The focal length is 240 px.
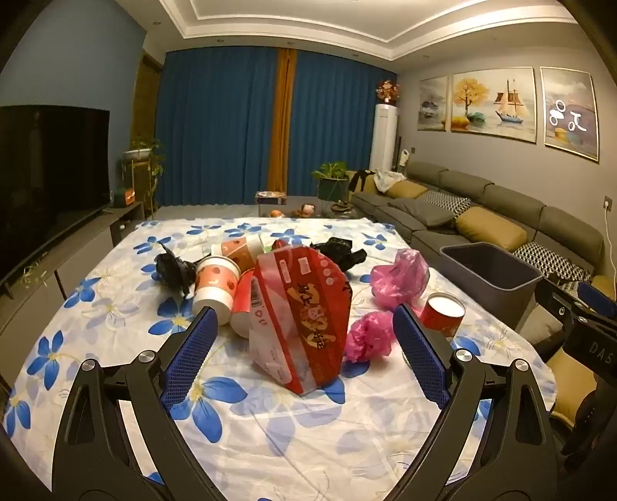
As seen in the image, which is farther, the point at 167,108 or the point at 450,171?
the point at 167,108

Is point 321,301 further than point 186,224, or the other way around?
point 186,224

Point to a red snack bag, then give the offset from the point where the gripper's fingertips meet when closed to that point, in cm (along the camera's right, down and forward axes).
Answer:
(305, 316), offset (-0.1, 4.0, 11.1)

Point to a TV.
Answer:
(50, 170)

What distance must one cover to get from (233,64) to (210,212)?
216.5cm

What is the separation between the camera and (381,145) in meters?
3.148

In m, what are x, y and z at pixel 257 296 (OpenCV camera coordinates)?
(-0.051, 0.054, 0.240)

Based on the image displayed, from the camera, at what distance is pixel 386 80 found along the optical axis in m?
2.971

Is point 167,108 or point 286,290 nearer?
point 286,290

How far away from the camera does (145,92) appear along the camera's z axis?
1.976 metres

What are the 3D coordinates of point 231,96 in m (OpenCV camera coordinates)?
(-1.026, -2.063, 2.673)

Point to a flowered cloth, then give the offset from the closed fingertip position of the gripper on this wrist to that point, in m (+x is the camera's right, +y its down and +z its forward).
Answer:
(270,443), offset (-0.032, 0.144, 0.023)

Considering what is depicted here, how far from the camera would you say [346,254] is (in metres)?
0.435

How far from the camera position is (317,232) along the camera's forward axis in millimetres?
661

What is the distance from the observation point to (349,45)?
233.9cm

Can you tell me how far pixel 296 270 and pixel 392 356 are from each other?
170 millimetres

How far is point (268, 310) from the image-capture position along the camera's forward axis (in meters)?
0.239

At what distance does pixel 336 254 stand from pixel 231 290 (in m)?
0.208

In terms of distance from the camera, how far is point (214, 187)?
3119 millimetres

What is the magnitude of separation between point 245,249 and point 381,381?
10.63 inches
